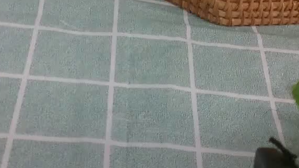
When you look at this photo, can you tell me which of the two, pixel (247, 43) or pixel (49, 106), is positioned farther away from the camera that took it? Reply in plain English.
The farther one is pixel (247, 43).
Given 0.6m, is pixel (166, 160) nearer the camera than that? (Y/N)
Y
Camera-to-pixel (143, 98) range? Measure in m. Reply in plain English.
Maybe 0.279m.
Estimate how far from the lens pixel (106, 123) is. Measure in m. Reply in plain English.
0.262m.
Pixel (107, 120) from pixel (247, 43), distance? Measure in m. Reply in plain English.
About 0.122m.
